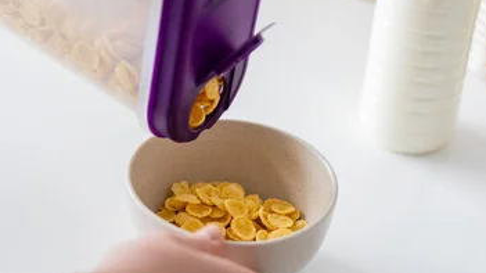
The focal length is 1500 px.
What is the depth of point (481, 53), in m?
1.276
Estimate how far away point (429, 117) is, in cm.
116.2
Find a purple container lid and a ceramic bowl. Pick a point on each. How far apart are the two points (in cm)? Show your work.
Purple container lid: pixel (208, 13), depth ≈ 97.1 cm
Ceramic bowl: pixel (251, 171), depth ≈ 110.2 cm
Difference across the image ≈ 11.6 cm
Depth difference = 110.2 − 97.1 = 13.1 cm
Distance = √(difference across the image² + depth difference²) = √(11.6² + 13.1²) = 17.5 cm
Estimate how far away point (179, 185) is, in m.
1.085
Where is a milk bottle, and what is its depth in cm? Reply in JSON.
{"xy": [425, 14], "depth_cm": 113.5}
